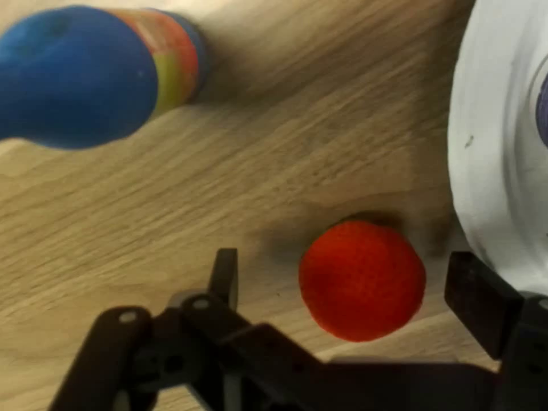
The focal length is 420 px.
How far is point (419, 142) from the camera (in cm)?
15.5
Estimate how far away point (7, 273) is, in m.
0.213
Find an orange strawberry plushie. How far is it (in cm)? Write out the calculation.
Pixel: (362, 267)
Endpoints: (308, 309), (414, 250)
Size in the image = √((414 - 308)² + (309 - 250)²) = 121 px
Physical size ≈ 4.2 cm
Distance = focal length × physical size / size in the image = 420 × 4.2 / 121 = 14.6 cm
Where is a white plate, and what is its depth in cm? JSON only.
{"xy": [529, 201], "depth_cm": 14.7}
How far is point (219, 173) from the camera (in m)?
0.172
